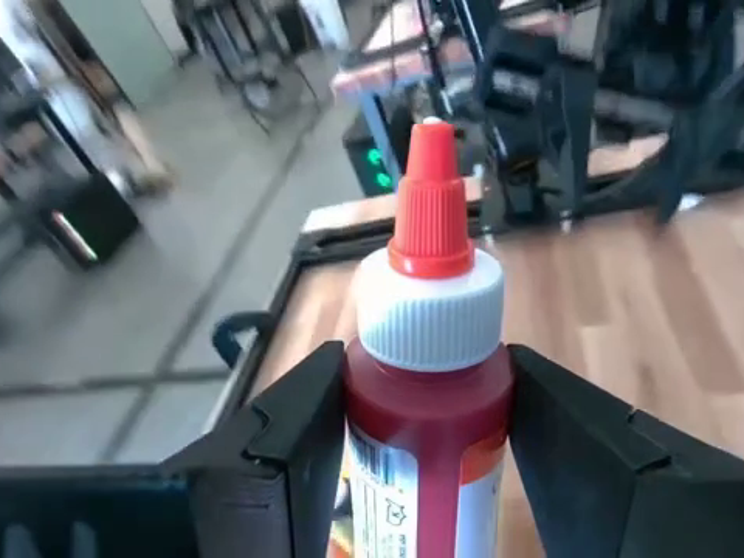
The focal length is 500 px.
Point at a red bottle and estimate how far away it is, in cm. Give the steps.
Pixel: (428, 374)
Opposite edges: (357, 338), (498, 338)
Span in the image = 498 − 357 = 141 px
Actual span ≈ 2.4 cm
Depth = focal length × actual span ÷ span in the image = 500 × 2.4 ÷ 141 = 8.5 cm
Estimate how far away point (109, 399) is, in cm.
226.3
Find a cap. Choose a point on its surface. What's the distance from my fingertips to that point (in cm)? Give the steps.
Where the fingertips would meet: at (435, 371), depth ≈ 11.0 cm
Cap: at (433, 250), depth ≈ 7.8 cm
Ahead = object depth − fingertip depth = 7.8 − 11.0 = -3.2 cm
Right of the fingertips ≈ -0.3 cm
Down from the fingertips ≈ -2.4 cm
Distance = √(ahead² + right² + down²) = √((-3.2)² + (-0.3)² + (-2.4)²) = 4.0 cm
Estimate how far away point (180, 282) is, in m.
2.896
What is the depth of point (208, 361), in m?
2.239
